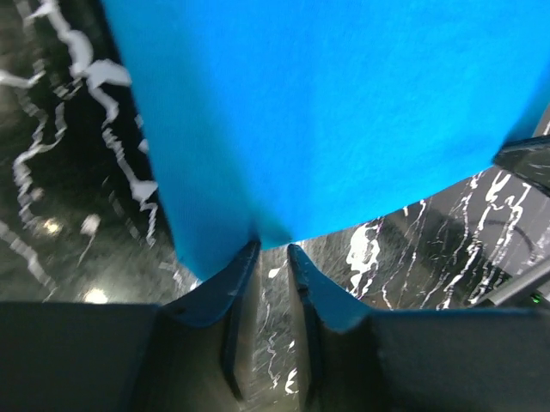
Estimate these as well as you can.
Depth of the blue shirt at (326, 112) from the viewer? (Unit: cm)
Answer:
Approximately 12 cm.
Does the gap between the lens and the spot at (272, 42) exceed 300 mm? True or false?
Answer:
False
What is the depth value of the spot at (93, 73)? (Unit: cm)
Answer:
Estimated at 9 cm.
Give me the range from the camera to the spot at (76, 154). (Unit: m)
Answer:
It's roughly 0.10 m from the lens.
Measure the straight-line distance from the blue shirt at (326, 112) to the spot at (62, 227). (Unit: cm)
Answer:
Straight line: 10 cm.
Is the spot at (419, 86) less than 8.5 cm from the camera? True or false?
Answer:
False
